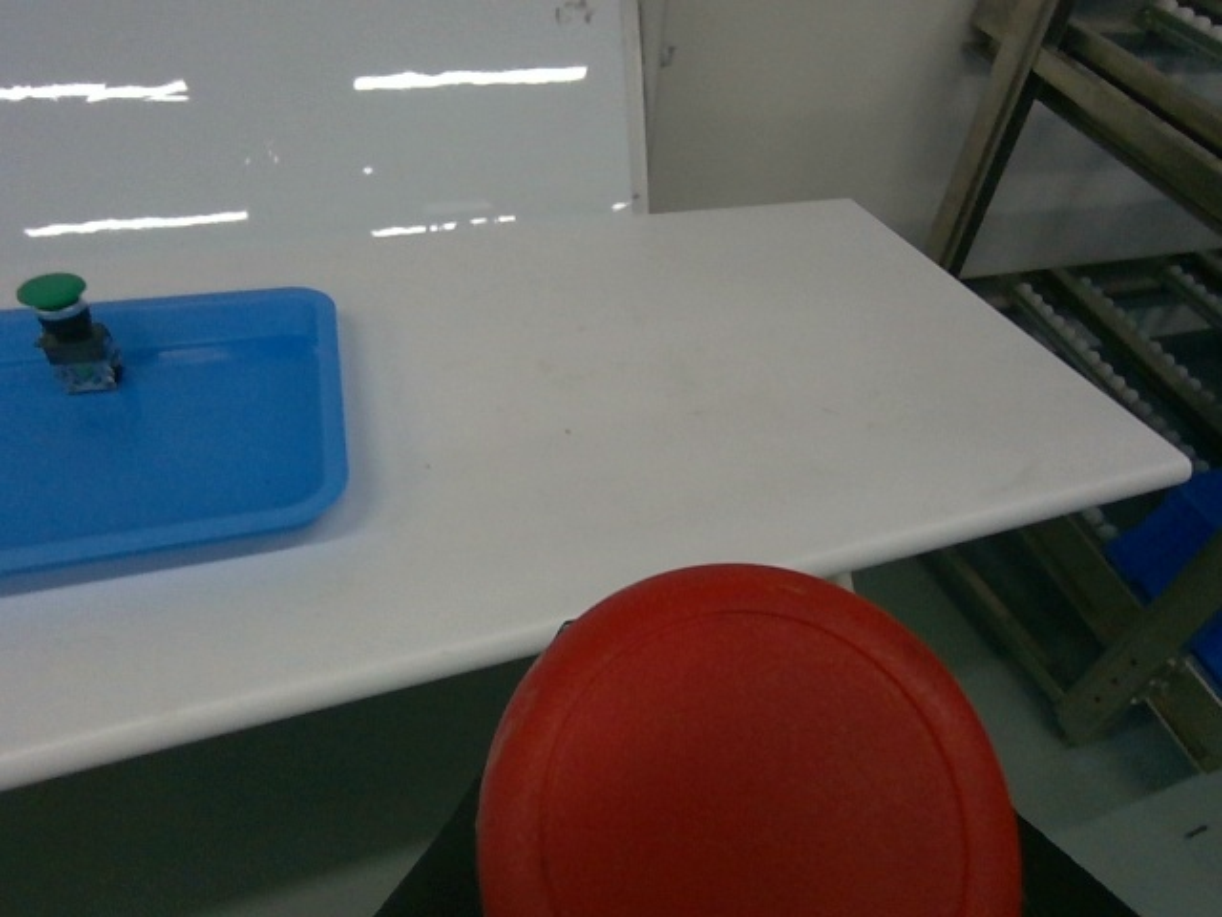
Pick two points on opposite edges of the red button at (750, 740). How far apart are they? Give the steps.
Real size ≈ 4.5 cm
Opposite edges: (493, 740), (990, 740)
Apparent size = 990 − 493 = 497 px
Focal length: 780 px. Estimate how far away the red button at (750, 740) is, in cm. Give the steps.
Depth = focal length × real size ÷ apparent size = 780 × 4.5 ÷ 497 = 7.1 cm
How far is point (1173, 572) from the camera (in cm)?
104.3
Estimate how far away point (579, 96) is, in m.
0.772
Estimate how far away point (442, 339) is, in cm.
61.5
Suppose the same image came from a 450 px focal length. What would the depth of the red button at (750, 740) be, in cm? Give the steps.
Depth = focal length × real size ÷ apparent size = 450 × 4.5 ÷ 497 = 4.1 cm
